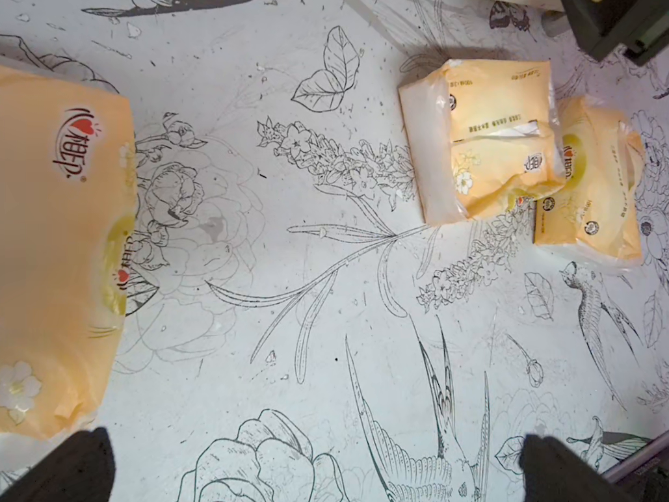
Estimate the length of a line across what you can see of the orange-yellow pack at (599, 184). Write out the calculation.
Real size ≈ 13.0 cm
Endpoints: (583, 259), (617, 110)
Apparent size = sqrt((617 - 583)^2 + (259 - 110)^2) = 153 px
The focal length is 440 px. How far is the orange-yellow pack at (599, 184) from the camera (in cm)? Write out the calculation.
Depth = focal length * real size / apparent size = 440 * 13.0 / 153 = 37.4 cm
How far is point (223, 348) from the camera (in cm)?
23.1
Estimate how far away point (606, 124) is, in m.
0.371
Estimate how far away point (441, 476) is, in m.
0.292
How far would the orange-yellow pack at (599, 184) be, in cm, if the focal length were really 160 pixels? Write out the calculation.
Depth = focal length * real size / apparent size = 160 * 13.0 / 153 = 13.6 cm
